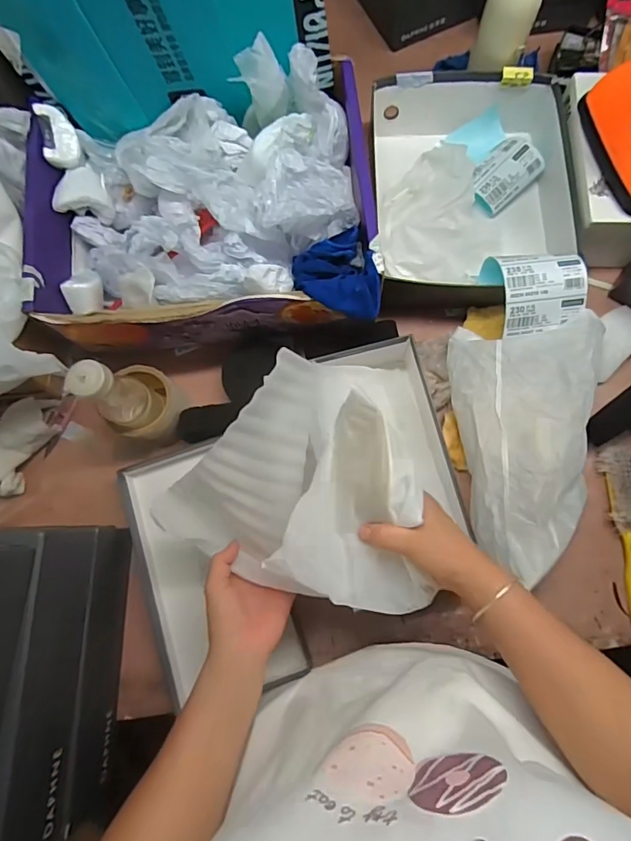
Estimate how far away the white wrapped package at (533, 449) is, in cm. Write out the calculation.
Edges: (504, 338), (534, 588)
Actual size ≈ 31.0 cm
Size in the image = √((534 − 504)² + (588 − 338)²) = 252 px
Focal length ≈ 470 px
Depth = focal length × actual size / size in the image = 470 × 31.0 / 252 = 57.8 cm
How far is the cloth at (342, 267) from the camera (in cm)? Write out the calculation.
Edges: (355, 226), (355, 319)
Actual size ≈ 10.5 cm
Size in the image = 319 − 226 = 93 px
Depth = focal length × actual size / size in the image = 470 × 10.5 / 93 = 53.1 cm
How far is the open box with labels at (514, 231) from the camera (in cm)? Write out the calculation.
Edges: (474, 75), (474, 305)
Actual size ≈ 32.7 cm
Size in the image = 305 − 75 = 230 px
Depth = focal length × actual size / size in the image = 470 × 32.7 / 230 = 66.8 cm
